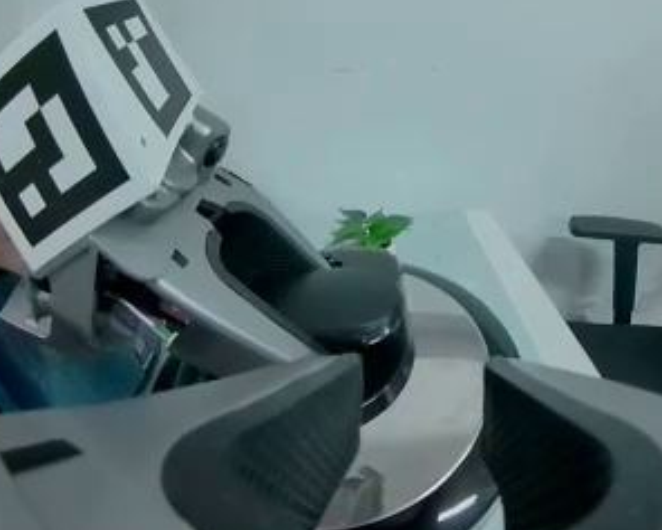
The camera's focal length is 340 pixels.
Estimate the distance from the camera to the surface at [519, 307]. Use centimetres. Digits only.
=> 37.5
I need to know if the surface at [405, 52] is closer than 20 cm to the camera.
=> no
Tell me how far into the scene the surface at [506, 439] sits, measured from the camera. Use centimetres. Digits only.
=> 9.2
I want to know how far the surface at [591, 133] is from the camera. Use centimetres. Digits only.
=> 56.7
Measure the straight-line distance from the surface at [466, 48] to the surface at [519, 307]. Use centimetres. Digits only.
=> 50.2
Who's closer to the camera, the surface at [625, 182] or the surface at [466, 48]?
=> surface at [466, 48]
